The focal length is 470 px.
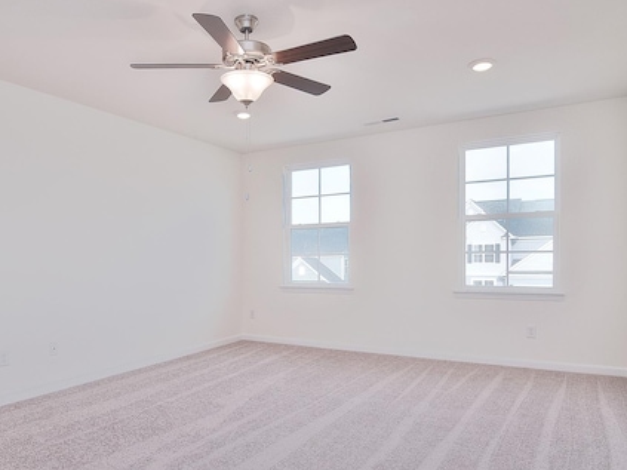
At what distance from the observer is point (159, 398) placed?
11.9ft

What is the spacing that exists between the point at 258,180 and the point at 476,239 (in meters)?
2.83

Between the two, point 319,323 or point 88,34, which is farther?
point 319,323

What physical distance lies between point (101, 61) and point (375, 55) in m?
1.94

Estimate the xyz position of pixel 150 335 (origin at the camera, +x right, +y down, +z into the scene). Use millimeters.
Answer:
(-1740, 1072, 4803)

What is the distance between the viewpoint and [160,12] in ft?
8.53

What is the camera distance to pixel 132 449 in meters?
2.66

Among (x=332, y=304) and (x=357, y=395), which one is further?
(x=332, y=304)

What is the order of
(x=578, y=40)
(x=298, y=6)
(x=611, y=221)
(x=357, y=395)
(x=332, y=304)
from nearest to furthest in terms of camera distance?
(x=298, y=6), (x=578, y=40), (x=357, y=395), (x=611, y=221), (x=332, y=304)

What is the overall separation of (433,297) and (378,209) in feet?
3.81

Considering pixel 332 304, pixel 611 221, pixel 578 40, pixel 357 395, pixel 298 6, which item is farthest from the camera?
pixel 332 304

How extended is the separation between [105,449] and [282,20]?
2741 millimetres

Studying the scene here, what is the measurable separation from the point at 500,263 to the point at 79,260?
4.14 m

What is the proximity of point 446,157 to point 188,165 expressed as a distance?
115 inches

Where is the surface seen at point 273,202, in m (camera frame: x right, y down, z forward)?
(-0.55, -0.43, 6.15)

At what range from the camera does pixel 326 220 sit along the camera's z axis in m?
5.88

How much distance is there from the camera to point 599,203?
4577mm

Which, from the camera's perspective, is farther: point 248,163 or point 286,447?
point 248,163

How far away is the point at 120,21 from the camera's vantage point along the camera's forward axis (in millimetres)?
2685

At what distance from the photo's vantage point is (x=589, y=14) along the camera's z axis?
2.88 m

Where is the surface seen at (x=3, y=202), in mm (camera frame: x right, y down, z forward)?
(-2483, -261, 3532)

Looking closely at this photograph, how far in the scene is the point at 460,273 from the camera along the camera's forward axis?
200 inches

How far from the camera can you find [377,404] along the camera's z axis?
3.62 m
